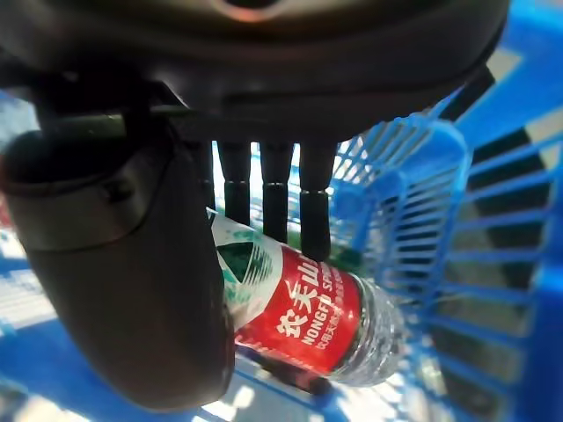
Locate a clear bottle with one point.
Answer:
[304, 316]

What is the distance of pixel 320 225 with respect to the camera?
0.094m
